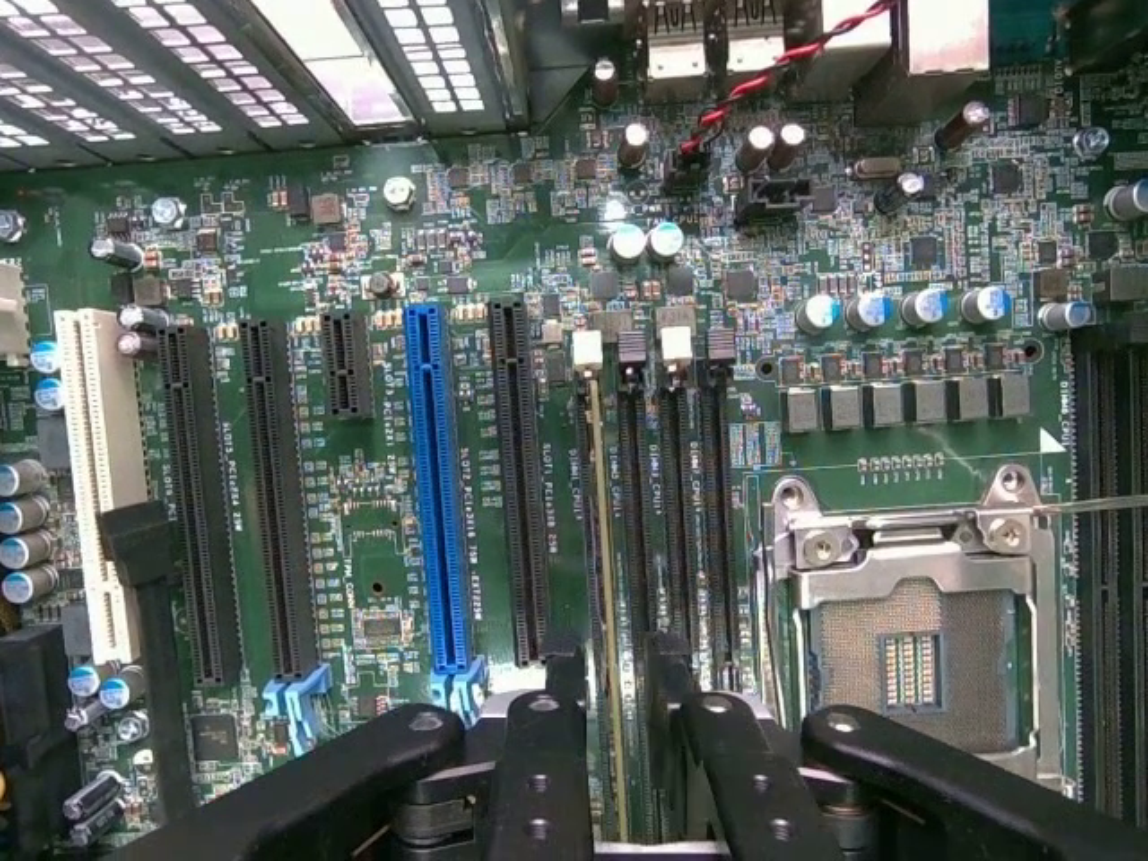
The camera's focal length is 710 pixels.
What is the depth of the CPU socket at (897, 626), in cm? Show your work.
Actual span ≈ 7.5 cm
Opposite edges: (765, 626), (1057, 626)
Apparent span = 1057 - 765 = 292 px
Distance = focal length · actual span / apparent span = 710 · 7.5 / 292 = 18.2 cm
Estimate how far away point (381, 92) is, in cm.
16.2
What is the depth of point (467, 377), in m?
0.18
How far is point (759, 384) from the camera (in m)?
0.18
